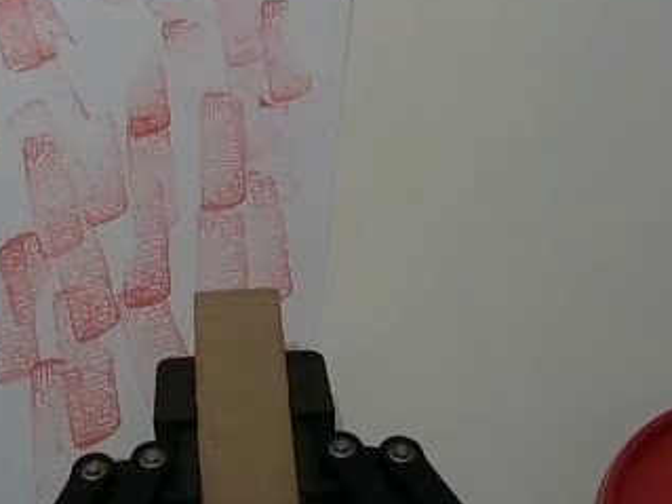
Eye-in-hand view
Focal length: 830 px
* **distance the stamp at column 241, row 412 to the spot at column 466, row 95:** 12.3 cm
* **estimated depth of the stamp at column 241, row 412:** 15.8 cm
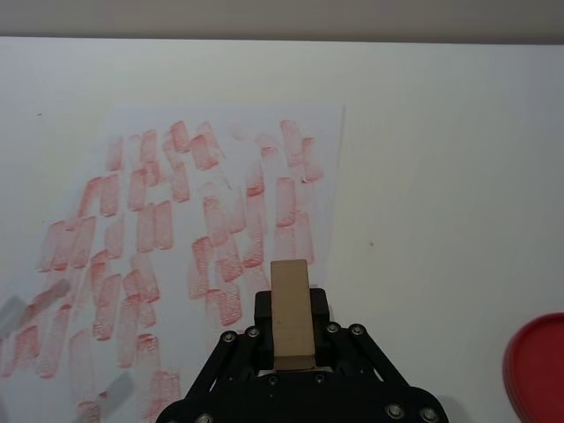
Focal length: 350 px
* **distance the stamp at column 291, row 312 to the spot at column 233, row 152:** 15.7 cm
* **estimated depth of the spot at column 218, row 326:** 19.7 cm
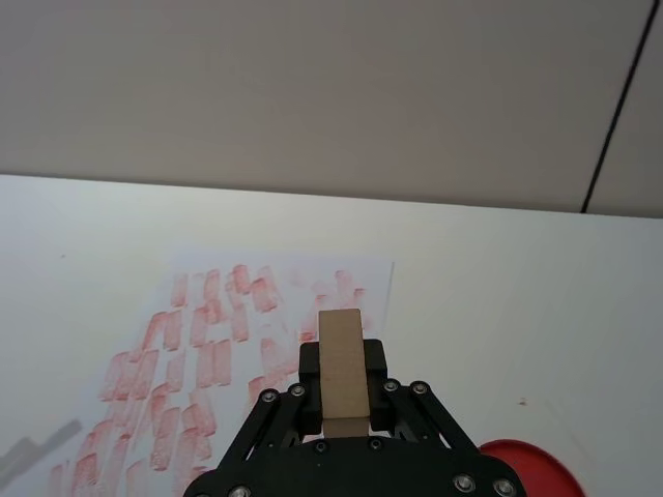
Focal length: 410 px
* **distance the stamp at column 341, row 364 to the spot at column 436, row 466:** 5.5 cm
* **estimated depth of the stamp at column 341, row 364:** 15.7 cm
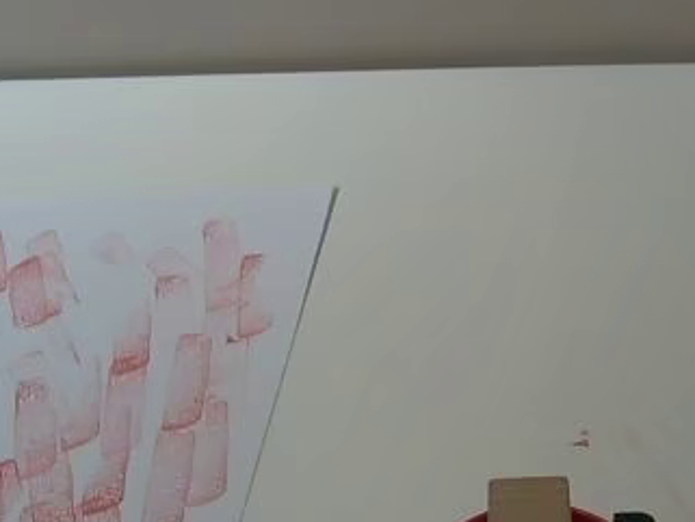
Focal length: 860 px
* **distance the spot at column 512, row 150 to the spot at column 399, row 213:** 5.6 cm
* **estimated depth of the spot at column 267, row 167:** 36.4 cm
